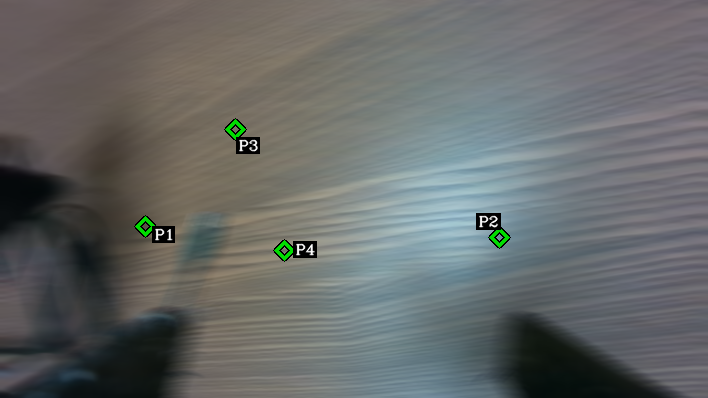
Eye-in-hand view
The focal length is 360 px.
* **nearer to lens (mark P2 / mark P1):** Mark P2.
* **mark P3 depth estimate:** 313 mm.
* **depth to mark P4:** 282 mm.
